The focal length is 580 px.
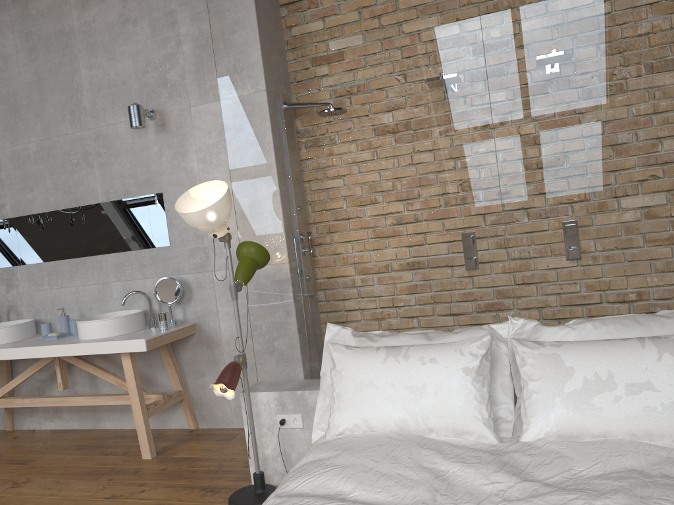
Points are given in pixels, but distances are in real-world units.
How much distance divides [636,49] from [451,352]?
5.03ft

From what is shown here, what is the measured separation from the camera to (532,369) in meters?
2.25

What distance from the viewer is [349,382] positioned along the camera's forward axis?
2446 mm

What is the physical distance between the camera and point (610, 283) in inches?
103

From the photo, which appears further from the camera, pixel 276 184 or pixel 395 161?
pixel 276 184

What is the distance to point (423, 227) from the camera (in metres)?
2.88

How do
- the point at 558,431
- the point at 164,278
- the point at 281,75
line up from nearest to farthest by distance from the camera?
the point at 558,431 → the point at 281,75 → the point at 164,278

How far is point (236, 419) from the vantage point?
4.04m

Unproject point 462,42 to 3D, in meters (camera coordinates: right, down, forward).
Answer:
(0.59, -0.99, 2.75)

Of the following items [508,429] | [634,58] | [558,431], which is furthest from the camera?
[634,58]

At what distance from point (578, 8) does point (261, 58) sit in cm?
155

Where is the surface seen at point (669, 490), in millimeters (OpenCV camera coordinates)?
(941, 674, 1653)

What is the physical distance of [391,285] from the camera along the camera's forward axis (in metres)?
2.96

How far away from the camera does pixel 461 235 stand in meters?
2.82

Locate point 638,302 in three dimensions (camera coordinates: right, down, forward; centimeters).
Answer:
(134, 22, 259)

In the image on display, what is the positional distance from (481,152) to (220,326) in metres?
2.19

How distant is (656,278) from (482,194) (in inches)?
33.1

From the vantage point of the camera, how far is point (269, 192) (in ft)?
10.3

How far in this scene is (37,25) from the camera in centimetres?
434

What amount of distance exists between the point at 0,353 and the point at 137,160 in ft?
5.25

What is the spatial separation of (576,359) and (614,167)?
93cm

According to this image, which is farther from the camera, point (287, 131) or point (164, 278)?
point (164, 278)

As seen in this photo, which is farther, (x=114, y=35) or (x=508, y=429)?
(x=114, y=35)
